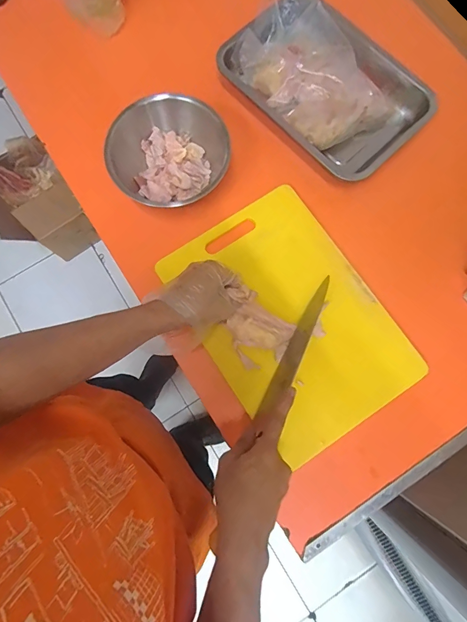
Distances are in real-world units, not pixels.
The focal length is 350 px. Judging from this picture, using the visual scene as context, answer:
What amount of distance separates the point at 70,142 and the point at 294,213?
52.7 cm

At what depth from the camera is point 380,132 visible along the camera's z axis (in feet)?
1.959

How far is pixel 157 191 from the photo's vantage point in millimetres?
527

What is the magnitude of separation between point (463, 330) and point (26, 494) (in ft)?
2.066

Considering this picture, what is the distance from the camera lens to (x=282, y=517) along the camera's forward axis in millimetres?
483

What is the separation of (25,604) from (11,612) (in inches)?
0.41

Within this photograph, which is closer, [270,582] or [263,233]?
[263,233]

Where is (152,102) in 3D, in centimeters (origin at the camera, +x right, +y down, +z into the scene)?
(-11.5, -29.7, 49.4)

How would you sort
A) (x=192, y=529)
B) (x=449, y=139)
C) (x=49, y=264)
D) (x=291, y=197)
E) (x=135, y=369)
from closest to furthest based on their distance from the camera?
(x=192, y=529)
(x=291, y=197)
(x=449, y=139)
(x=135, y=369)
(x=49, y=264)

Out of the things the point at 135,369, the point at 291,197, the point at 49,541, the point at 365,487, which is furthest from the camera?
the point at 135,369

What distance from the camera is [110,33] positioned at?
61.3 cm

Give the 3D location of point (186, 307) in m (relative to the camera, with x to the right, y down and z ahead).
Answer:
(-0.055, -0.004, 0.409)

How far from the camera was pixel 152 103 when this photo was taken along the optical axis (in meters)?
0.496

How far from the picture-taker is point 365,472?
486 mm

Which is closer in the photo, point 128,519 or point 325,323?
point 128,519

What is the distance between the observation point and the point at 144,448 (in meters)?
0.441

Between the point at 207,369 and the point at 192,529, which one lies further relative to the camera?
the point at 207,369

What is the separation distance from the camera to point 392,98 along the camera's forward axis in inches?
23.44

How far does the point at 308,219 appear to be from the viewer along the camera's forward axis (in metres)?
0.535

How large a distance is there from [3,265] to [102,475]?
1.387 metres

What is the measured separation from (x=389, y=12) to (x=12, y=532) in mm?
995

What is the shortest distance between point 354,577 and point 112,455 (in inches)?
50.47

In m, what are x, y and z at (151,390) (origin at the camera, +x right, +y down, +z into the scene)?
(-0.295, 0.284, 1.276)
